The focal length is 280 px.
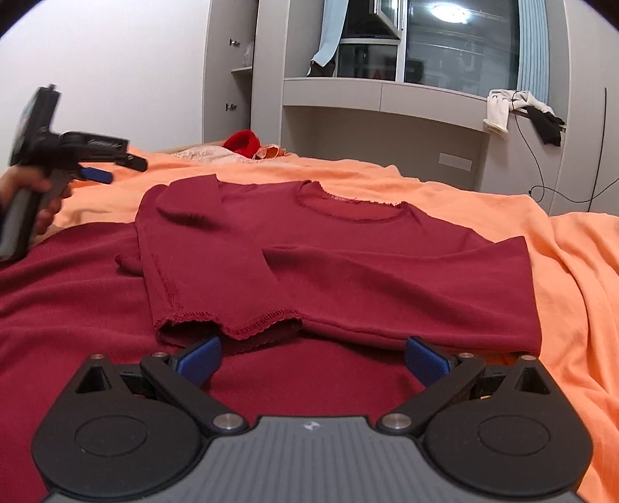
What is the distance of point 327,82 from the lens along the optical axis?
5.259ft

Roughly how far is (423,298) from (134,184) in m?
0.61

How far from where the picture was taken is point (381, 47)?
1.89 m

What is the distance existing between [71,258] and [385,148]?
2.29 meters

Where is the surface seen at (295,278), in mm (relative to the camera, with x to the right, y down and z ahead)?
(-16, 8, 246)

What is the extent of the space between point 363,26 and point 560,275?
262.4 centimetres

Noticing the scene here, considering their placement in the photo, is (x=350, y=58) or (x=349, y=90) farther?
(x=350, y=58)

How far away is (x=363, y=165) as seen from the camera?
3.902 ft

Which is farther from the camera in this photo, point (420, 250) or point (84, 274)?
point (420, 250)

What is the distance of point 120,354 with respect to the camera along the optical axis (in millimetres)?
153

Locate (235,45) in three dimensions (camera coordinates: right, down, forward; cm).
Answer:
(-65.6, -184.6, 175.7)

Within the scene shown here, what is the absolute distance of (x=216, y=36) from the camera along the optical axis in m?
1.58

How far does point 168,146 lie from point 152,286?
6.637 ft

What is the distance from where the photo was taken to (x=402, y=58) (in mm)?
1825

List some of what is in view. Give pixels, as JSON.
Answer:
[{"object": "maroon shirt", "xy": [329, 247]}, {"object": "orange bedspread", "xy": [572, 279]}]

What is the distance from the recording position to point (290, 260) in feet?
0.83

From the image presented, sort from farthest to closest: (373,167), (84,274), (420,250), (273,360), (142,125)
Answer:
(142,125)
(373,167)
(420,250)
(84,274)
(273,360)

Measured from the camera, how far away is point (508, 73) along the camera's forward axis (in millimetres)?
1564
